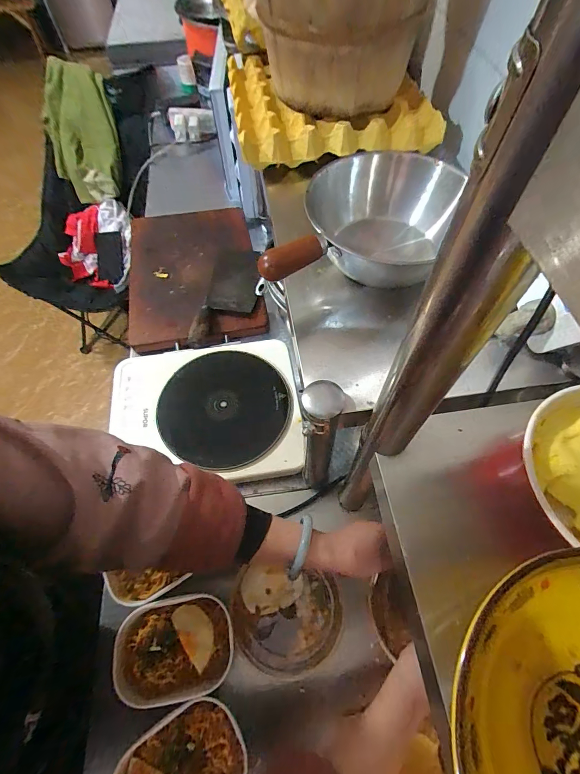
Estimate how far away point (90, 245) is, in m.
1.36
